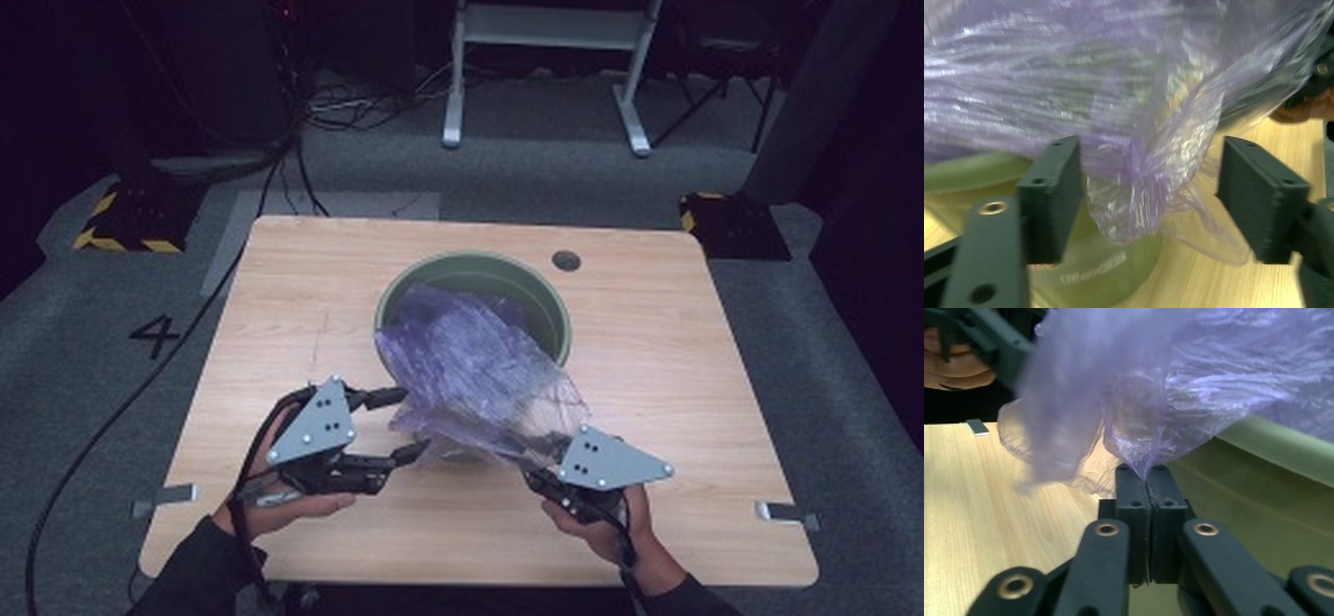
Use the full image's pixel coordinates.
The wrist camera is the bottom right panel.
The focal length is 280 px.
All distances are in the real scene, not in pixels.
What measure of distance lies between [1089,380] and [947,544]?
23.2 centimetres

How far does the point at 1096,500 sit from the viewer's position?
34.1 cm

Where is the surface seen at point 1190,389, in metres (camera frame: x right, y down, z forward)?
(0.021, -0.024, 0.094)

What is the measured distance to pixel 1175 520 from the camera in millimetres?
77

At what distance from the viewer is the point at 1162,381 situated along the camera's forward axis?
3.81 inches

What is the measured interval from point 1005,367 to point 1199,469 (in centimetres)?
10.4

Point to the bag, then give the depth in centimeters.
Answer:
[1143, 441], 10.0 centimeters

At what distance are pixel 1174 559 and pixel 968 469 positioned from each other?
33.7 cm

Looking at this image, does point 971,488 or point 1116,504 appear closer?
point 1116,504

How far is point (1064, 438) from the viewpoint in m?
0.113

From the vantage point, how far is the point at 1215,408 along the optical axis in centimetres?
8.8

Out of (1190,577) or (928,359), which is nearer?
(1190,577)

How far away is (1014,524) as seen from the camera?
0.929ft

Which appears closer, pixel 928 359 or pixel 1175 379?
pixel 1175 379

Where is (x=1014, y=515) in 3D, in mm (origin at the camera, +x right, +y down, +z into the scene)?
(-123, 57, 293)

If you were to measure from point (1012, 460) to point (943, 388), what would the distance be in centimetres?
17.3

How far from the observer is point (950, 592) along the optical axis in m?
0.210

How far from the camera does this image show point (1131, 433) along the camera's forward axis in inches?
4.05
